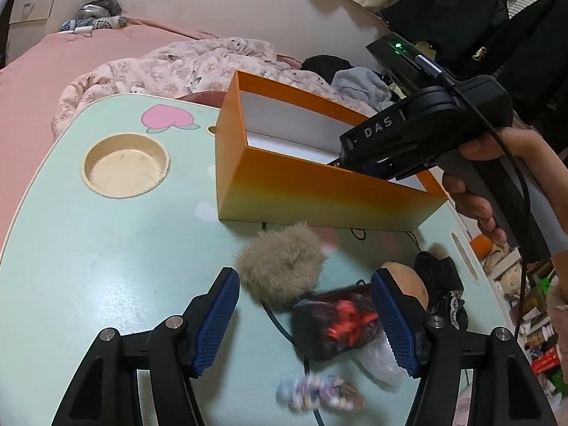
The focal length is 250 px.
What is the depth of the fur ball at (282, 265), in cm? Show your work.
Physical size ≈ 4.6 cm
Edges: (261, 232), (301, 294)
Size in pixels = sqrt((301 - 261)^2 + (294 - 232)^2) = 74 px
Distance from the camera = focal length * physical size / size in pixels = 250 * 4.6 / 74 = 15.5 cm
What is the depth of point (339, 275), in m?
0.197
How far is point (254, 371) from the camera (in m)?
0.118
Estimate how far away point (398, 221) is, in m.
0.257
